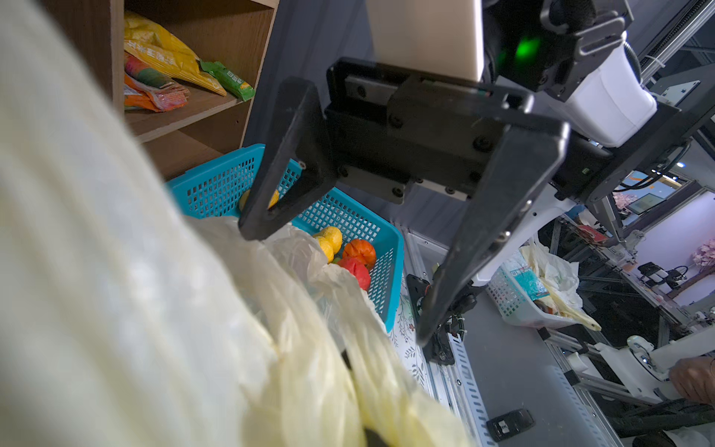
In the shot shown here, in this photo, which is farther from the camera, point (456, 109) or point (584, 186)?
point (584, 186)

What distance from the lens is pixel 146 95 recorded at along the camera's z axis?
28.7 centimetres

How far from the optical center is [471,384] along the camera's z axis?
0.491m

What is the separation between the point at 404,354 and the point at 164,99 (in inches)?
20.21

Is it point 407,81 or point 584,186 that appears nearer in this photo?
point 407,81

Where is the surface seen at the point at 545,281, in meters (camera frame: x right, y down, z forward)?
(0.571, 0.164, 0.761)

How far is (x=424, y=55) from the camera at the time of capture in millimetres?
114

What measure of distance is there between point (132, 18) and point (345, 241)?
0.463 metres

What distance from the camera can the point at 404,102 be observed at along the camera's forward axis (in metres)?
0.114

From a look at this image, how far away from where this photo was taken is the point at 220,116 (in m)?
0.522

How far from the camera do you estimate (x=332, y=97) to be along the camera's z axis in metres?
0.147

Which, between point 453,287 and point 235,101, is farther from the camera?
point 235,101

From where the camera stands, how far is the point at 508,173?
0.303ft

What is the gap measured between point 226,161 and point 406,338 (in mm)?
444

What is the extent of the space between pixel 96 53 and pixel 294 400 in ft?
0.921

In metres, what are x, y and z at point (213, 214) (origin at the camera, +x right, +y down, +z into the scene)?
(-0.246, -0.015, 0.426)

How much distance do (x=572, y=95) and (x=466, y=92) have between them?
0.208 meters

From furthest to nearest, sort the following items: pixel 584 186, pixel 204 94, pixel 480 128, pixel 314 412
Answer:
pixel 204 94 → pixel 584 186 → pixel 480 128 → pixel 314 412

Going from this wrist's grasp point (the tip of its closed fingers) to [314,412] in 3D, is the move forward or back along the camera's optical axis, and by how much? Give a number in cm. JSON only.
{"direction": "back", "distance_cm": 2.1}

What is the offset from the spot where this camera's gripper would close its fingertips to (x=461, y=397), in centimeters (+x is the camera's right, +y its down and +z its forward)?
(19.0, 24.5, 36.3)

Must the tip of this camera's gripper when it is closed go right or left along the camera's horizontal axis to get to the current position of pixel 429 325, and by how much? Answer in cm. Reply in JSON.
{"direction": "right", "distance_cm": 2.8}

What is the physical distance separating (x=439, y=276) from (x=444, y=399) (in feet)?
1.492

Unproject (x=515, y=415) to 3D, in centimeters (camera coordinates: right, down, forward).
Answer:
(28.0, 31.8, 44.5)

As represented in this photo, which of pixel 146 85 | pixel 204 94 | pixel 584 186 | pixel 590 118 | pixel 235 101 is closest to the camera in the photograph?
pixel 590 118

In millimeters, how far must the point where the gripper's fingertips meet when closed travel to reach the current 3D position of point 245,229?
74

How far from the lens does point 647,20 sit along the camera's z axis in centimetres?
50.5

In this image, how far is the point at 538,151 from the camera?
0.298 feet
